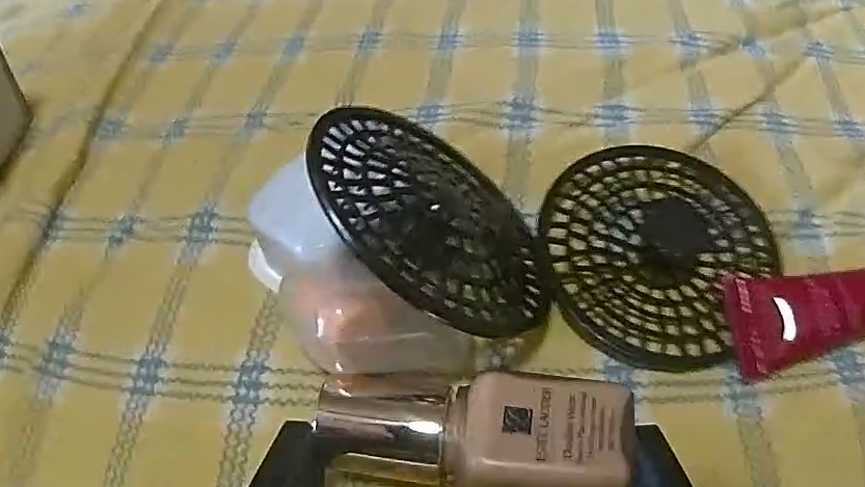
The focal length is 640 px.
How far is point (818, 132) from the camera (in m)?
0.188
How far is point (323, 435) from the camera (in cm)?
11.9
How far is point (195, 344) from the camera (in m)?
0.151
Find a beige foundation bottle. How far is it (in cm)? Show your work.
Location: (511, 442)
Endpoints: (314, 427), (631, 452)
Apparent span = sqrt((631 - 314)**2 + (452 - 427)**2) = 318 px
Actual span ~ 6.0 cm
Depth = focal length * actual span / apparent span = 640 * 6.0 / 318 = 12.1 cm
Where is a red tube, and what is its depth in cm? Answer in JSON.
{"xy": [782, 321], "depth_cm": 13.8}
